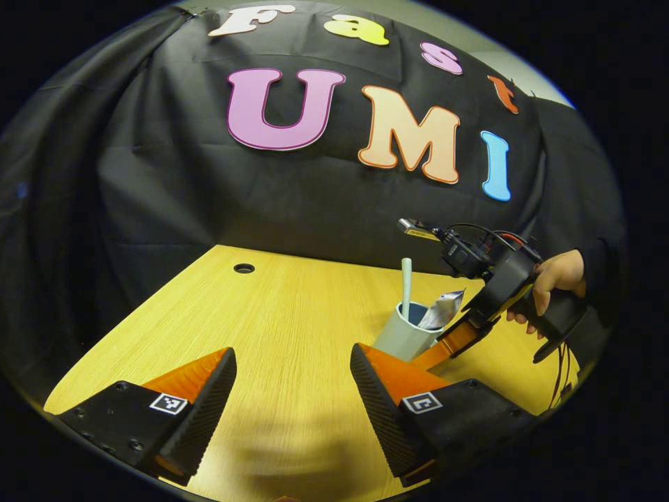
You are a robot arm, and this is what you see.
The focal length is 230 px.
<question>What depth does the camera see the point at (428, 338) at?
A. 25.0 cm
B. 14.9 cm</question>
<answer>A</answer>
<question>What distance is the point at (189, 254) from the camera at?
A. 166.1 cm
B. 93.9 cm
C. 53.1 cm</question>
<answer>C</answer>
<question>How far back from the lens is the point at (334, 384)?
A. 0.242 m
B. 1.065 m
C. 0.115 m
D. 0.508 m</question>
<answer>A</answer>
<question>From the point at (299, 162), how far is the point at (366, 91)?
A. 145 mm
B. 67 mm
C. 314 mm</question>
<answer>C</answer>
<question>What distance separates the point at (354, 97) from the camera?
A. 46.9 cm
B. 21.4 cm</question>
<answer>A</answer>
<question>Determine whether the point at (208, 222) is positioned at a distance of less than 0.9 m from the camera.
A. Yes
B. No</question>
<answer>A</answer>
